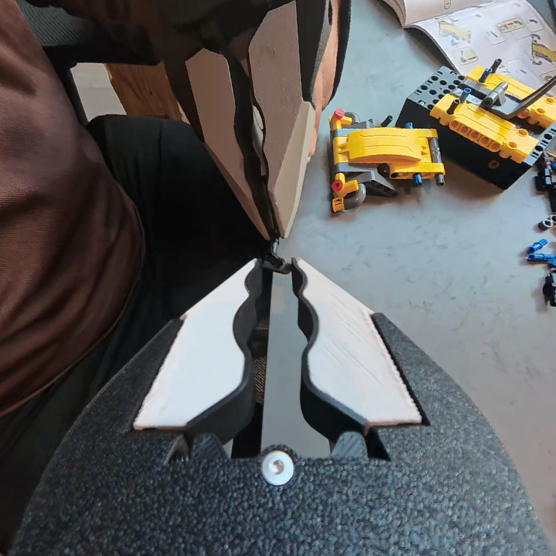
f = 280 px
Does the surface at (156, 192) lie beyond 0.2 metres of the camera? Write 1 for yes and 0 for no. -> 1
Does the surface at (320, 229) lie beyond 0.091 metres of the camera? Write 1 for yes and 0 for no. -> 1
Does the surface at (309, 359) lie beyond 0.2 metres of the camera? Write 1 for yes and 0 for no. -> 0
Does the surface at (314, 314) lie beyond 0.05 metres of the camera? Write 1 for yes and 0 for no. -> 1
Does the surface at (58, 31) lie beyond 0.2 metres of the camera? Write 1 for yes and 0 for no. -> 1
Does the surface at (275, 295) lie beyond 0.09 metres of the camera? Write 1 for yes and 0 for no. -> 1
